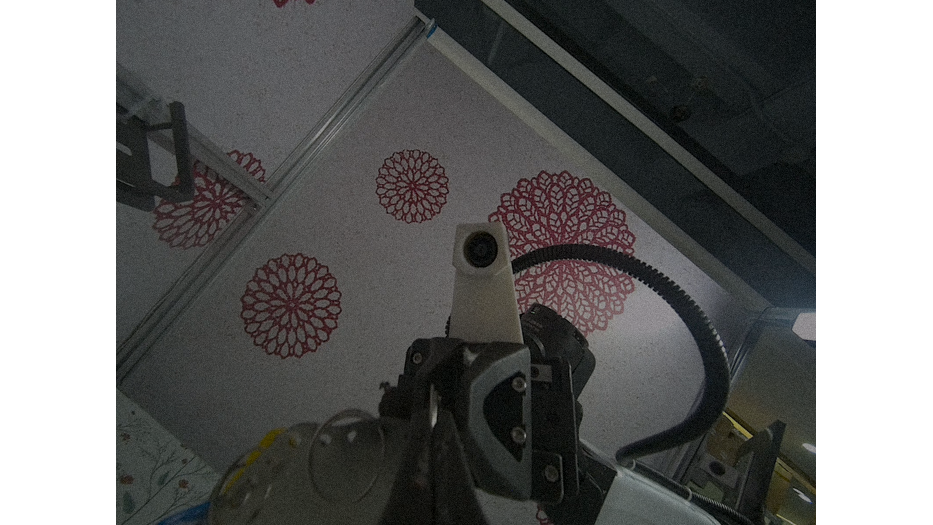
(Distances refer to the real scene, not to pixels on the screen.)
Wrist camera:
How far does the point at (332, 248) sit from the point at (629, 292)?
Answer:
about 708mm
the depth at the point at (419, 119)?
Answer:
about 696mm
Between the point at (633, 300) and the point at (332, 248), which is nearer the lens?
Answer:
the point at (332, 248)
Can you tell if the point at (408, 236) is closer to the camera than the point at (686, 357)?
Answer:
yep
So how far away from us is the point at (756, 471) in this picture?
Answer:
about 641mm
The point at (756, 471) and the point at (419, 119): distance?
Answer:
about 966mm
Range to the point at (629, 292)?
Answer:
about 760mm
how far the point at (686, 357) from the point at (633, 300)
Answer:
about 178mm
